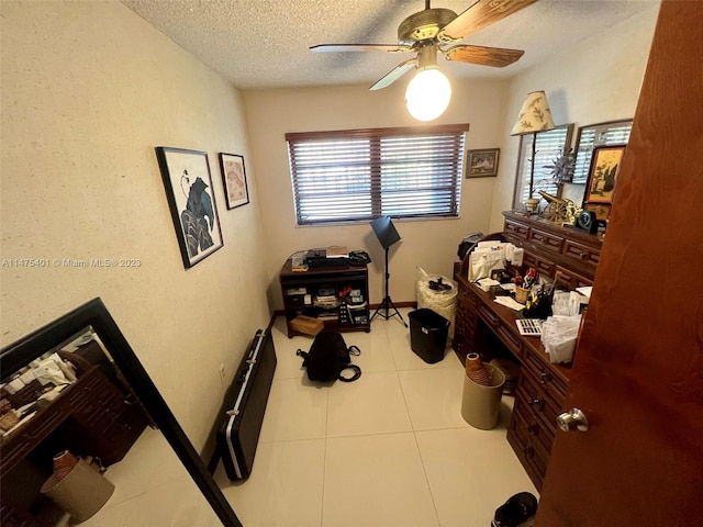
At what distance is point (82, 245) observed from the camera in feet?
2.98

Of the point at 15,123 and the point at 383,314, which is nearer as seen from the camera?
the point at 15,123

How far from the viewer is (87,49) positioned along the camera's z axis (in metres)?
0.98

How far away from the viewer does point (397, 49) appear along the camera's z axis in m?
1.22

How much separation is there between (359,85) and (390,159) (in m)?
0.73

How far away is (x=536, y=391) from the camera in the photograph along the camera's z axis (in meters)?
1.40

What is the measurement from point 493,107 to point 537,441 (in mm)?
2765

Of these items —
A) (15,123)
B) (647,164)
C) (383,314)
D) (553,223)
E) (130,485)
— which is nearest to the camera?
(647,164)

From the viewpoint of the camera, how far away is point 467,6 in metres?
1.33

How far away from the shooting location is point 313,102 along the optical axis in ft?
8.60

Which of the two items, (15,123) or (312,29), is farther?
(312,29)

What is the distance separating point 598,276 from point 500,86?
2695mm

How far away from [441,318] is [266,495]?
1818mm

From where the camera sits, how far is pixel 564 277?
1657mm

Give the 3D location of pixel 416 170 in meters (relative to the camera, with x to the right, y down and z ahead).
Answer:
(0.69, -0.98, 2.90)

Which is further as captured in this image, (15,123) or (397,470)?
(397,470)

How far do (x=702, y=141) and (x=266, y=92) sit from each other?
2894mm

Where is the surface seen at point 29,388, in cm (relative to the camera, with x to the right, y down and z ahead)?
(-79, 31, 68)

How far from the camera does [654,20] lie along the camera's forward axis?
54.2 inches

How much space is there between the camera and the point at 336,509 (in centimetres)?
142

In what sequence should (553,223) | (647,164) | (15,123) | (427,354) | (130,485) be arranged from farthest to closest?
(427,354) → (553,223) → (130,485) → (15,123) → (647,164)

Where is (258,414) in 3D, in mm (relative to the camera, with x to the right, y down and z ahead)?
(-617, 1004, 1832)

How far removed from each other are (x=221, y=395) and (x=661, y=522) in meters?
1.95
